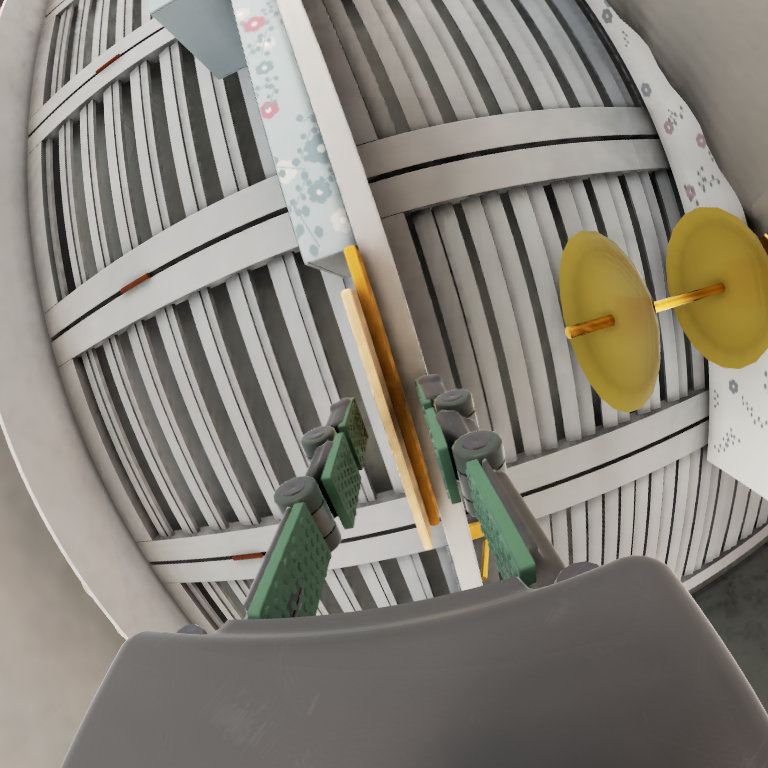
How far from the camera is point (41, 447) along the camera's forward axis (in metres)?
0.347

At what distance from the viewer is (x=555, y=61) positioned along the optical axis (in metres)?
0.336

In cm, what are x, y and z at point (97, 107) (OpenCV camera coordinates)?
(-49.7, -48.0, 36.1)

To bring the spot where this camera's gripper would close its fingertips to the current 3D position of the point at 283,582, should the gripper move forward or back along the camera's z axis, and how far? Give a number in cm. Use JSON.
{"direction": "back", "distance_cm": 8.8}

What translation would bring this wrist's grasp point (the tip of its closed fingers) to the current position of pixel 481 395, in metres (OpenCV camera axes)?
(0.106, -0.007, 0.232)

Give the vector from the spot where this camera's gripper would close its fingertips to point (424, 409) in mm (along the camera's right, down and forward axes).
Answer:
(14, -9, -16)

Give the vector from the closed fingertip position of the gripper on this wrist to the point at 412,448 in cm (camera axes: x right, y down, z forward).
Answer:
(1.2, 1.4, 2.0)

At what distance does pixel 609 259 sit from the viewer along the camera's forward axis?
0.242m

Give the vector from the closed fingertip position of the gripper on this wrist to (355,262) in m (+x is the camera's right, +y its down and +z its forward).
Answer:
(-0.017, -0.078, -0.001)

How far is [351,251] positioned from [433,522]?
6.05 inches

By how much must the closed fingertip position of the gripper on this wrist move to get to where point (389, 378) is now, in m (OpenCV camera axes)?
(-0.001, -0.022, 0.012)

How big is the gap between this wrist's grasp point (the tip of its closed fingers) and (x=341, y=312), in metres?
0.245

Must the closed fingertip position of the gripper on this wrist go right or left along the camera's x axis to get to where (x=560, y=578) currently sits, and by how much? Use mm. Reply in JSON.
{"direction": "right", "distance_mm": 23}

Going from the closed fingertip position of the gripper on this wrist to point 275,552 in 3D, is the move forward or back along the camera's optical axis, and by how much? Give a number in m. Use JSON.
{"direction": "back", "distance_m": 0.082}

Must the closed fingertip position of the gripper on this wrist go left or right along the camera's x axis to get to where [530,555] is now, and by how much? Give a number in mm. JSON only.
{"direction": "right", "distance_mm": 26}

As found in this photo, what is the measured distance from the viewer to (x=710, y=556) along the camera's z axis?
1.506ft

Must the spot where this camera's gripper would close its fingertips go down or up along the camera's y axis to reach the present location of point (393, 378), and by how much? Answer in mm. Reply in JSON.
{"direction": "up", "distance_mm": 22}

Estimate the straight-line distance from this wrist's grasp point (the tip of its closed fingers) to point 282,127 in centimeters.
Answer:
18.4

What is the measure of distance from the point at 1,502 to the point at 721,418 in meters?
1.252
